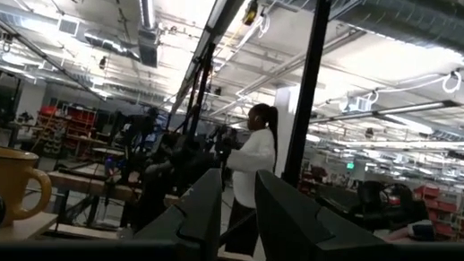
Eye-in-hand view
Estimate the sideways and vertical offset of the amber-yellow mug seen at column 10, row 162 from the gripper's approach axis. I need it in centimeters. 27.6 left and 10.6 down
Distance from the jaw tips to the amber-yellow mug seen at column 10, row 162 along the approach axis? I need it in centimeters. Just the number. 23.7
